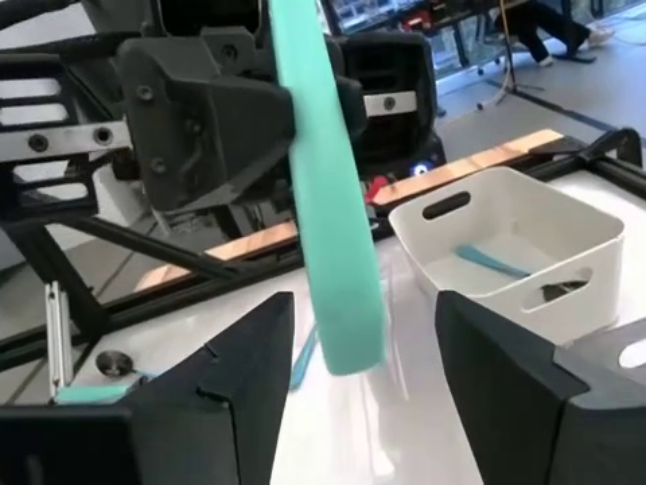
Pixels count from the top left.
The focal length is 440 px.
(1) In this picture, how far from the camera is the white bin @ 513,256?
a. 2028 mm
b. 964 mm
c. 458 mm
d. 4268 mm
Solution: c.
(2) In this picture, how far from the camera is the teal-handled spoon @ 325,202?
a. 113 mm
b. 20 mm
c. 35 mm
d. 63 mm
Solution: a.
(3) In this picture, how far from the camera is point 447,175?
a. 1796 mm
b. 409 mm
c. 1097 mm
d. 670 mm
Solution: d.
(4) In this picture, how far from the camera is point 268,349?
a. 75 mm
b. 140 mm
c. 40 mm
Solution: a.
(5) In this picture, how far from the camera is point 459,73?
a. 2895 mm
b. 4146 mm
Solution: b.
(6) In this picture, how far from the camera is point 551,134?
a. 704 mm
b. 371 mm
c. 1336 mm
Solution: a.
